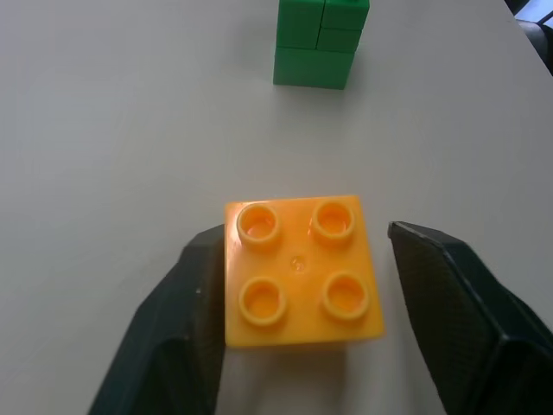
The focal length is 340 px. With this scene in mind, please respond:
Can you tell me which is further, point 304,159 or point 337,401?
point 304,159

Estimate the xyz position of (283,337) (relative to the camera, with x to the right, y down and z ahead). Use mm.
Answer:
(1, 27, 70)

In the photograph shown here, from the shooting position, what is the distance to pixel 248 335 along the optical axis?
0.071 m

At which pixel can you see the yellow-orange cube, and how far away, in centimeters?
[303,271], 7.7 centimeters

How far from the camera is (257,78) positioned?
0.475 feet

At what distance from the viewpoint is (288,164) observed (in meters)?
0.125

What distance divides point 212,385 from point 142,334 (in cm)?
2.2

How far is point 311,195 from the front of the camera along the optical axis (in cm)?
11.9

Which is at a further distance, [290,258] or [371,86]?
[371,86]

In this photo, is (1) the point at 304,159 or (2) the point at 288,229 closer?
(2) the point at 288,229

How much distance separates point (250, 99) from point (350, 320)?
101 millimetres

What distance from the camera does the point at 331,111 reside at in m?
0.139

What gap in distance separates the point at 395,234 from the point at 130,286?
7.8cm

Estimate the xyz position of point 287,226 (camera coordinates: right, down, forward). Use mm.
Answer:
(3, 4, 81)

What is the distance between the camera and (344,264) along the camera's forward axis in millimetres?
78

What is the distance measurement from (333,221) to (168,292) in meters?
0.040

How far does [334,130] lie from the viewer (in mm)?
134

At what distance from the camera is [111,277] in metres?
0.100
